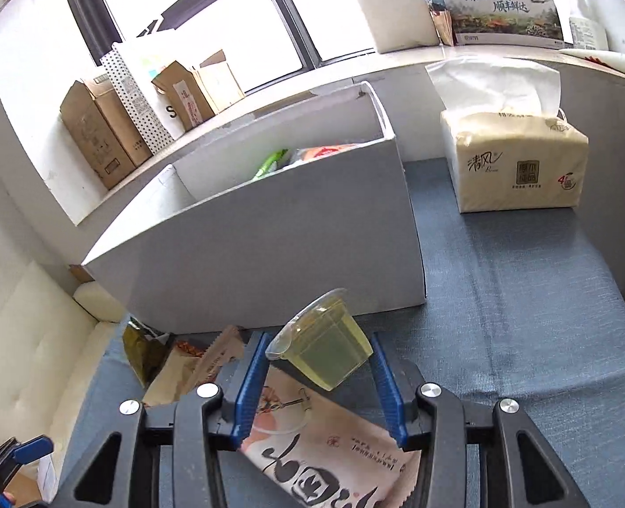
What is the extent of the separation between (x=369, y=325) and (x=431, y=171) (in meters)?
0.21

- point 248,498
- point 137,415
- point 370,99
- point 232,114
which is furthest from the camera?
point 232,114

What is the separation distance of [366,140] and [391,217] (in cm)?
19.3

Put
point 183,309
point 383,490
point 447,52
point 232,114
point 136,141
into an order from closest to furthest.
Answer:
point 383,490 < point 183,309 < point 447,52 < point 232,114 < point 136,141

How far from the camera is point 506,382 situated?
11.3 centimetres

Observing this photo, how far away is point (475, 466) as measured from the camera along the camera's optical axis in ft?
0.29

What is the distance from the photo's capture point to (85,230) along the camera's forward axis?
639mm

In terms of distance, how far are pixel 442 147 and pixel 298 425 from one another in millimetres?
337

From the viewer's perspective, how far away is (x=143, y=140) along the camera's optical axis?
672mm

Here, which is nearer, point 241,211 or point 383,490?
point 383,490

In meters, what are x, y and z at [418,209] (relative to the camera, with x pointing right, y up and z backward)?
(0.105, 0.045, -0.252)

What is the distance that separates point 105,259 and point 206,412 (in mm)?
189

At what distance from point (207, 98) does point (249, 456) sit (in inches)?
31.04

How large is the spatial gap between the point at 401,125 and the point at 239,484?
387 millimetres

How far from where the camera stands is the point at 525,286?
0.15m

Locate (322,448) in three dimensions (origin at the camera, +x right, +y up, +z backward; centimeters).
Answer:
(0.4, -9.7, -11.1)

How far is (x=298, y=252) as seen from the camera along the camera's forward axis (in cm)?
15.4

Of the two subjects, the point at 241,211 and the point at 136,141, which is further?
the point at 136,141

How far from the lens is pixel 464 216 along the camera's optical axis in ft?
0.73

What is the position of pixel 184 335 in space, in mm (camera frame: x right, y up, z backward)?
(-130, -81, -246)

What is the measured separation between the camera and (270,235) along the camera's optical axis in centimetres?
14.8

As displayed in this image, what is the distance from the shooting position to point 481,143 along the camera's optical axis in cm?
17.0

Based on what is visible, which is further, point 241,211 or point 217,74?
point 217,74
